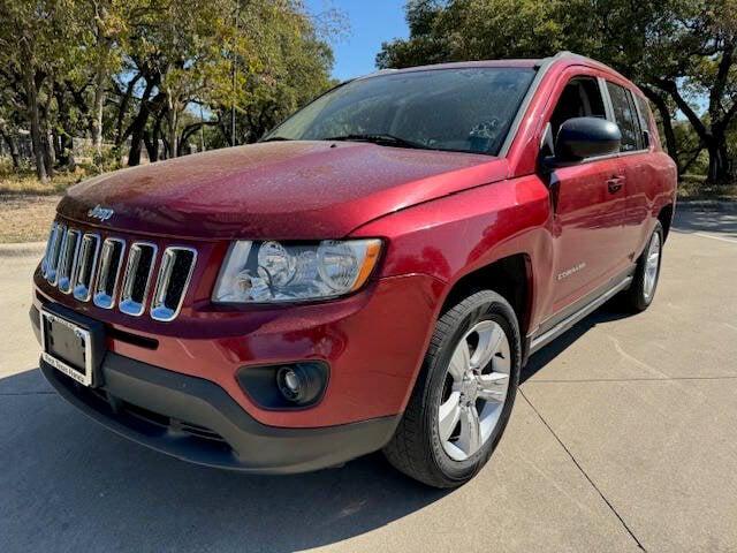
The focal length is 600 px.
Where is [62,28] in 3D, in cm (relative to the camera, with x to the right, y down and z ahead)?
(-577, -468, 1128)

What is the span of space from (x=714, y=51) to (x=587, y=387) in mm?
17015

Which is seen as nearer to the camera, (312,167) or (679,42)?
(312,167)

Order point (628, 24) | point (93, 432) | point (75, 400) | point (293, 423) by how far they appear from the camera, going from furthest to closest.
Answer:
point (628, 24), point (93, 432), point (75, 400), point (293, 423)

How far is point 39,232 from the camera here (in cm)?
759

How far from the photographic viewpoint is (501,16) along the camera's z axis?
640 inches

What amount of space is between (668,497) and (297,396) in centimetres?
164

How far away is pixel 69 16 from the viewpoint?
35.4 feet

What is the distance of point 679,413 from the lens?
317 cm

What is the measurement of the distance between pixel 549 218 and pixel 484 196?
53cm

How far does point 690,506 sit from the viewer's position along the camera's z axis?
2.38 meters

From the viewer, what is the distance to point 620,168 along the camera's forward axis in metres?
3.55

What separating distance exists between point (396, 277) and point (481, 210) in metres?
0.56

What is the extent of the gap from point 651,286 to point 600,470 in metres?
2.90

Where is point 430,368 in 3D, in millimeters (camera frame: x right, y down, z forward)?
(216, 321, 2100)

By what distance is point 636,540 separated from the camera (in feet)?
7.18

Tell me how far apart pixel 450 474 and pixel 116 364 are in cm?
132

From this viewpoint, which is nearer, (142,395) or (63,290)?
(142,395)

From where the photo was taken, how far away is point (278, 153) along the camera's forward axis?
274 centimetres

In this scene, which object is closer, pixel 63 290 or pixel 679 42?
pixel 63 290

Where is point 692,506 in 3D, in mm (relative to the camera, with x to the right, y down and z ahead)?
(1287, 912, 2375)

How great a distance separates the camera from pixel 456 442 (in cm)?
250

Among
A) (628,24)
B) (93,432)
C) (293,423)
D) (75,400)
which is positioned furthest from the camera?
(628,24)
